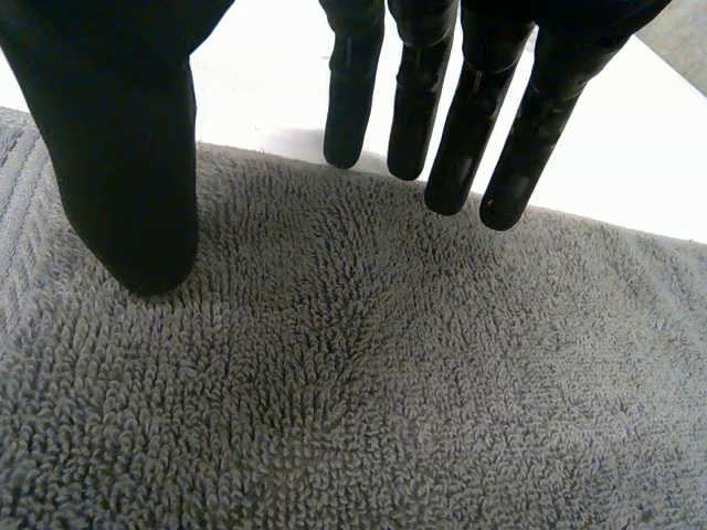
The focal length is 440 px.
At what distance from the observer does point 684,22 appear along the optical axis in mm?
697

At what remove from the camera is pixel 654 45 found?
732 millimetres

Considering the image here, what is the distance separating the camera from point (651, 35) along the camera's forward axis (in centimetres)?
74.0

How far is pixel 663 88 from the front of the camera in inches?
22.07

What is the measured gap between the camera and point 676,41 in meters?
0.703
